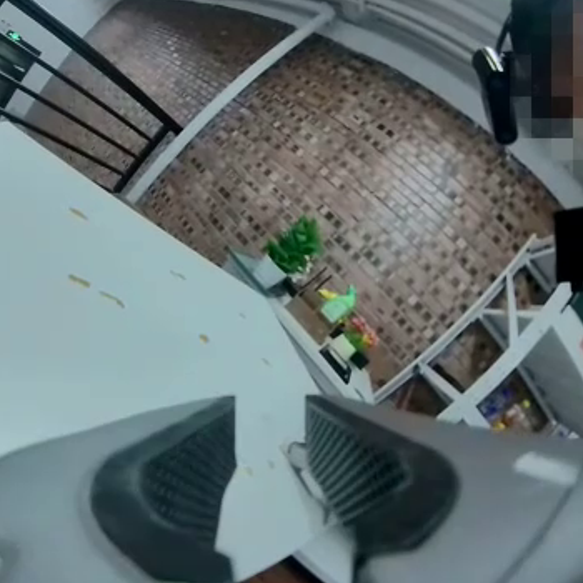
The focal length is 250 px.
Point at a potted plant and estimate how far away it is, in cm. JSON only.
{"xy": [295, 247], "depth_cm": 79.1}
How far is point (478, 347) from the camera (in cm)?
101.4
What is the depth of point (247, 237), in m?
1.53
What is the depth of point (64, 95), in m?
2.78
